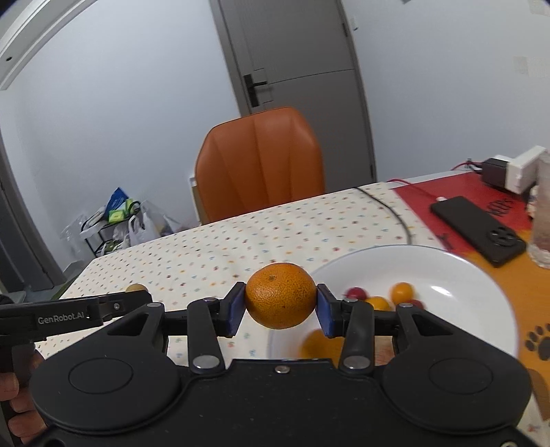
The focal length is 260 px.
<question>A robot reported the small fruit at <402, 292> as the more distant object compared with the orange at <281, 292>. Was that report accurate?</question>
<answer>yes</answer>
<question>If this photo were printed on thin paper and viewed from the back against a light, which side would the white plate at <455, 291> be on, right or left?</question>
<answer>left</answer>
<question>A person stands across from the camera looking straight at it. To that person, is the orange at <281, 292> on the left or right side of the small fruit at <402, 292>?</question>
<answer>right</answer>
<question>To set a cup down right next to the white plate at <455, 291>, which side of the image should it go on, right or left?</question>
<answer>right</answer>
